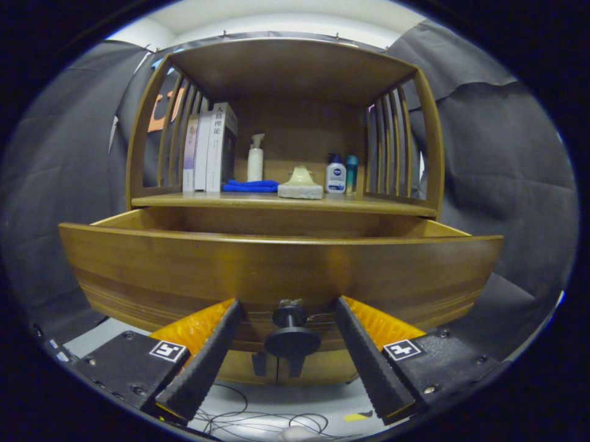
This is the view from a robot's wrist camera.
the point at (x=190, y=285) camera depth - 131 millimeters
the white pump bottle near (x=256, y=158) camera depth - 538 millimeters
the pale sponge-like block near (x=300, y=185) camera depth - 302 millimeters
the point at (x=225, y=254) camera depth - 127 millimeters
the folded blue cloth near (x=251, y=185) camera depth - 456 millimeters
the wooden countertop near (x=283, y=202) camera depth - 271 millimeters
